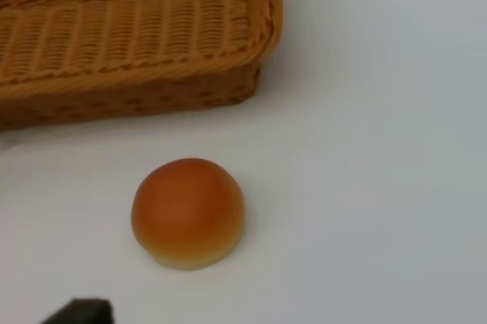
Input: Do you know how wide the peach-like fruit at 189,212 is?
Output: Approximately 0.066 m
Input: Where along the depth axis is the tan basket at 103,94, counting from the camera?
Output: Approximately 0.507 m
